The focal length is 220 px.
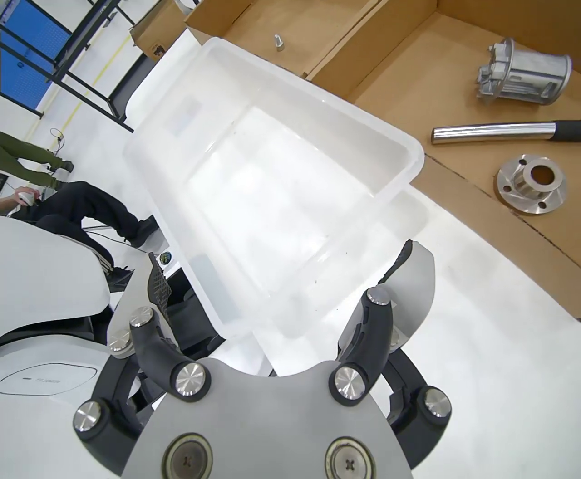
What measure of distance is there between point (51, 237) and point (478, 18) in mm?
677

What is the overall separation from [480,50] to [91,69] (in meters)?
3.895

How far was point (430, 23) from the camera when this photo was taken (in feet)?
0.797

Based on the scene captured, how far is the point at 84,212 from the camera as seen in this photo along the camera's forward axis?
3.203ft

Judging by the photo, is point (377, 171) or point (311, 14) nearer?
point (377, 171)

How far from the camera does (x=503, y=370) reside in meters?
0.159

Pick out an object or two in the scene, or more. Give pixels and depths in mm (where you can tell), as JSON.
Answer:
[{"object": "round flange", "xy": [529, 180]}, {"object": "clear bin", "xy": [272, 190]}, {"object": "polished rod", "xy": [493, 133], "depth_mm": 185}, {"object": "ribbed cast-metal housing", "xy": [522, 80]}]

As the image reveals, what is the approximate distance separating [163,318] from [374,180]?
23.2cm

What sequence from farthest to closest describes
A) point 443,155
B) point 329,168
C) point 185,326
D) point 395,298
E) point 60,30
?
point 60,30 → point 185,326 → point 329,168 → point 443,155 → point 395,298

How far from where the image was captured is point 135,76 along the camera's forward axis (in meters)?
1.221

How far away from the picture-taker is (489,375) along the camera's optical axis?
0.533 feet

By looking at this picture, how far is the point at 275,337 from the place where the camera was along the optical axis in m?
0.245

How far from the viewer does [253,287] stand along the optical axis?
268mm

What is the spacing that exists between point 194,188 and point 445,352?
37.6cm

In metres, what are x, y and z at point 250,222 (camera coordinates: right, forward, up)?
(-0.040, 0.294, 0.013)

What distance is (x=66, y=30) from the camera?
257.5 cm

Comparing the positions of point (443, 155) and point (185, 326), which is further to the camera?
point (185, 326)

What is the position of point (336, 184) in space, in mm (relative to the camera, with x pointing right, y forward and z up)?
(67, 258, 57)
